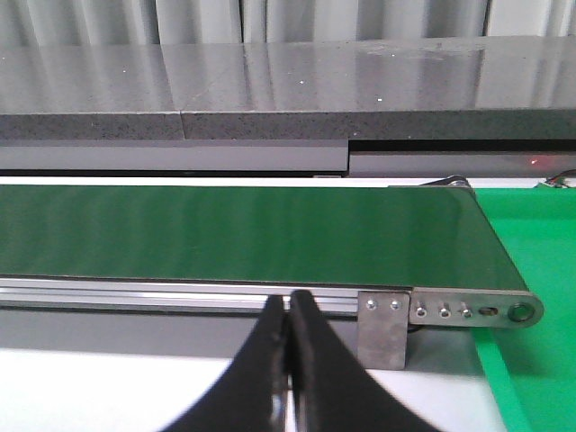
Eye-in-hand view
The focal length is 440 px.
left/right + up/down from the tool axis to the green conveyor belt seen at [531, 373]
Roughly is fine. Don't use digits.
Answer: Seventeen centimetres right, fifteen centimetres down.
